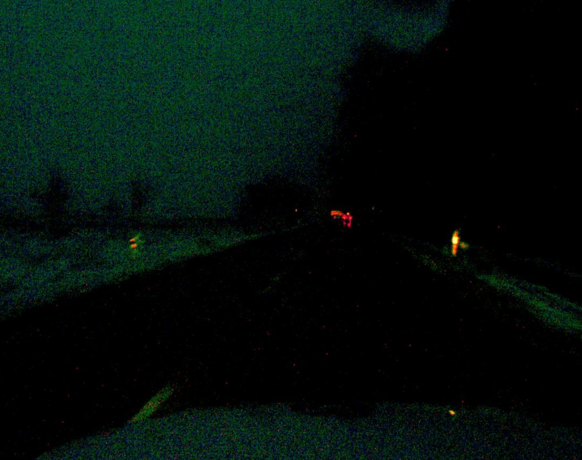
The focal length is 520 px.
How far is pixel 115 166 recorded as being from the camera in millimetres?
14795

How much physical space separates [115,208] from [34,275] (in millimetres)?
2547

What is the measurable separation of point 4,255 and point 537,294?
582 inches

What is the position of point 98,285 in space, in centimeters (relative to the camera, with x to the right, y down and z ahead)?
(-380, 106, 1097)

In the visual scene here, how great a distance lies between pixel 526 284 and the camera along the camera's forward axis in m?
10.2

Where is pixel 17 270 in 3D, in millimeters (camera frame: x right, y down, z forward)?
(-7038, 998, 14335)

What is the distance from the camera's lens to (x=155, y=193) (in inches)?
598

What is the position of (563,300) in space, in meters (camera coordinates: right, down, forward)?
(4.55, 1.14, 8.39)

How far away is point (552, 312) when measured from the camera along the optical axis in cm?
675

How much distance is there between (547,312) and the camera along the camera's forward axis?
676cm

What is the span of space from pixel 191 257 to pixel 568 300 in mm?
11356

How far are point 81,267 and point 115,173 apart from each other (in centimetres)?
318

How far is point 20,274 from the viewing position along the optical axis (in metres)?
13.8

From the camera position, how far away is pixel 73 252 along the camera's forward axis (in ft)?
59.4

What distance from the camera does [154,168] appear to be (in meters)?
15.0

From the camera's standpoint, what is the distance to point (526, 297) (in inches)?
311

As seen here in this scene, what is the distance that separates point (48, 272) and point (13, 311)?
21.3ft
